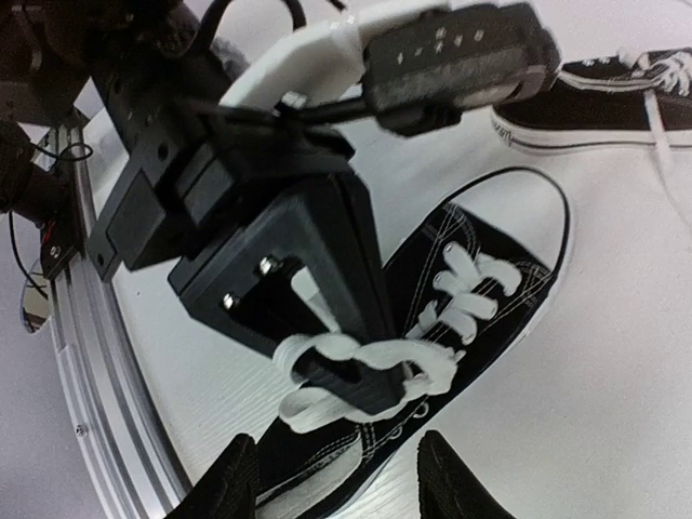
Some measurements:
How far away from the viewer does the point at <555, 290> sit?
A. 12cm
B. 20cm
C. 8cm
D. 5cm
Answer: B
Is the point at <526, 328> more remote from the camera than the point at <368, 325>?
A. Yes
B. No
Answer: A
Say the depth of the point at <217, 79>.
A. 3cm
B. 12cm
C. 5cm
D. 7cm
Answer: B
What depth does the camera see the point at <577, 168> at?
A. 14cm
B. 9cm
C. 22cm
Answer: C
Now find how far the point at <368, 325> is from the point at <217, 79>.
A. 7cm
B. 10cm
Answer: B
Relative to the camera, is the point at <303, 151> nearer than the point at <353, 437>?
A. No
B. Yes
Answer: B
